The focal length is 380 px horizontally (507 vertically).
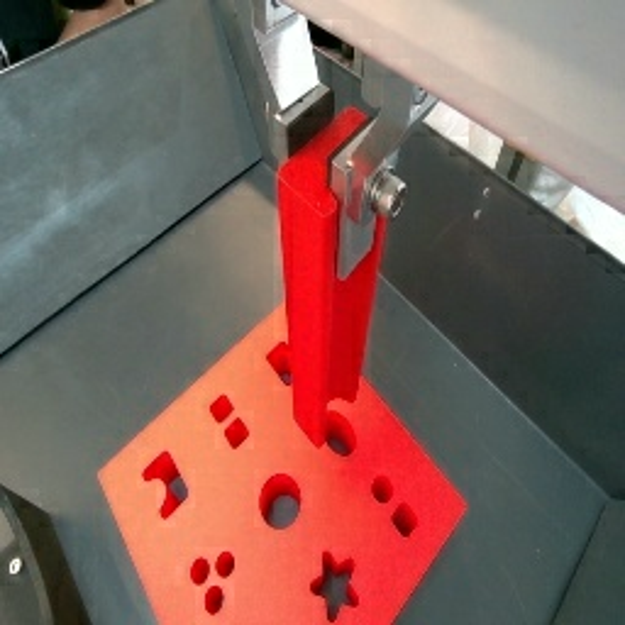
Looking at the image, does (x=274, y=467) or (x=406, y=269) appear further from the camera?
(x=406, y=269)

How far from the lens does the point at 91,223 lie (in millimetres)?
482

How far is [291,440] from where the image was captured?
0.35 metres

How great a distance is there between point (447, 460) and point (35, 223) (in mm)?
512

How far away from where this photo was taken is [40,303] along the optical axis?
0.46m

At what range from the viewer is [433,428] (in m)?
0.40

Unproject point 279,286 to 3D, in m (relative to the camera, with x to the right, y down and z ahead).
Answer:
(-0.033, -0.024, 0.487)

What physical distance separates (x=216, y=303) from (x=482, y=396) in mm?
321

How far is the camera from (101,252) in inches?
19.23

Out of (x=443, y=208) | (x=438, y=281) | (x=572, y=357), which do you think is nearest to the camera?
(x=572, y=357)

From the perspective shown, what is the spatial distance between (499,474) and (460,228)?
0.19m

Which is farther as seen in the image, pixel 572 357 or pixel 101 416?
pixel 101 416

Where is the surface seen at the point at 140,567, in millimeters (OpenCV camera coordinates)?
(-132, 153, 302)

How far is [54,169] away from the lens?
46.0cm

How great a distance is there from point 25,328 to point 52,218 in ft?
0.34

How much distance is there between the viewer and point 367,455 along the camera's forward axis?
33.9cm

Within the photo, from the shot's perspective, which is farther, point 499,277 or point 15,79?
point 15,79

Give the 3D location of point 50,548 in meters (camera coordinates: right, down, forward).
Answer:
(-0.226, 0.157, 0.334)

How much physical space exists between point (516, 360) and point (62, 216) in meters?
0.54

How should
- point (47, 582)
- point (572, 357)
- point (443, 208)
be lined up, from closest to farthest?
point (47, 582), point (572, 357), point (443, 208)

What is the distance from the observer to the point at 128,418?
41.0 cm

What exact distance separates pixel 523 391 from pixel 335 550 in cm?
24.0

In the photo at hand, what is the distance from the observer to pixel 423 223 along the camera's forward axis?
0.42 metres
